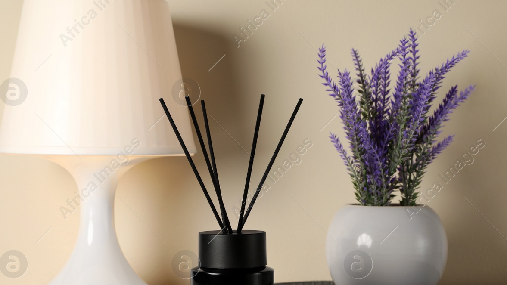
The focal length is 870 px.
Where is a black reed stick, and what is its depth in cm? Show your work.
Position in the image: (250, 164)
Endpoints: (237, 232), (262, 94)
Size in the image = sqrt((262 - 237)^2 + (232 - 94)^2) = 140 px
Real size ≈ 11.9 cm
Depth = focal length * real size / size in the image = 870 * 11.9 / 140 = 74.0 cm
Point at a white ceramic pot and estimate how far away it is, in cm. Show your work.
Position in the image: (386, 252)
Endpoints: (325, 250), (445, 253)
Size in the image = sqrt((445 - 325)^2 + (253 - 250)^2) = 120 px
Real size ≈ 11.2 cm
Depth = focal length * real size / size in the image = 870 * 11.2 / 120 = 81.2 cm
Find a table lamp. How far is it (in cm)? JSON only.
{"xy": [93, 120], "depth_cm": 79.8}
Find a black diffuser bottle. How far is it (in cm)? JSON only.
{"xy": [230, 248], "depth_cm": 71.5}
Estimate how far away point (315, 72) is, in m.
0.938
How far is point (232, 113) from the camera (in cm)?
94.3
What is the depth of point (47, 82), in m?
0.808
